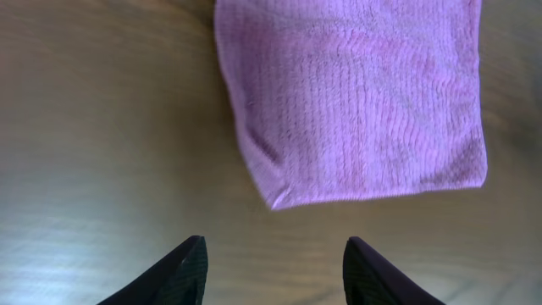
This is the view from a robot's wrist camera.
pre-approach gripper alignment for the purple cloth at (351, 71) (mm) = right: 70 and up: 29
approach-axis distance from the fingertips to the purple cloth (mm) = 183
